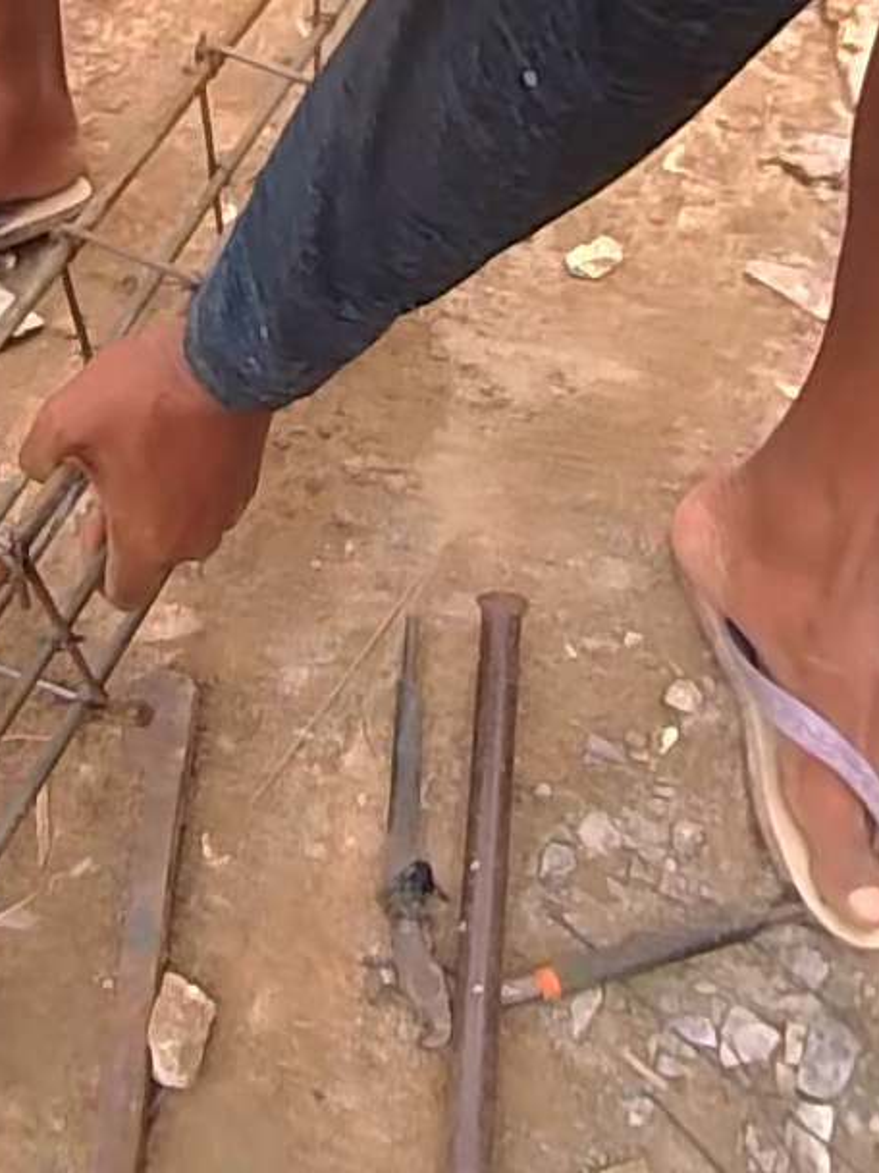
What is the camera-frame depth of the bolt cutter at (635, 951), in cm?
56.2
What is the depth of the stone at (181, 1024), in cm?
50.0
